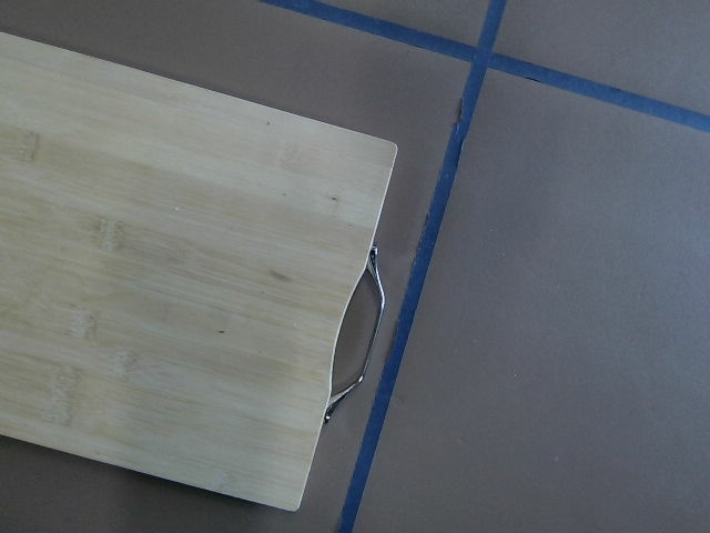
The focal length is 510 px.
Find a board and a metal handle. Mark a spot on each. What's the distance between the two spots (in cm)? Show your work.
Board: at (189, 227), depth ≈ 31.7 cm
Metal handle: at (371, 269), depth ≈ 33.0 cm
Gap across the image ≈ 11.6 cm
Depth gap = 33.0 - 31.7 = 1.3 cm
Distance = sqrt(gap across the image^2 + depth gap^2) = sqrt(11.6^2 + 1.3^2) = 11.7 cm
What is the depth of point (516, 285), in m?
0.335
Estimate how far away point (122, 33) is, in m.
0.326
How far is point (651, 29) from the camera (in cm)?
33.2
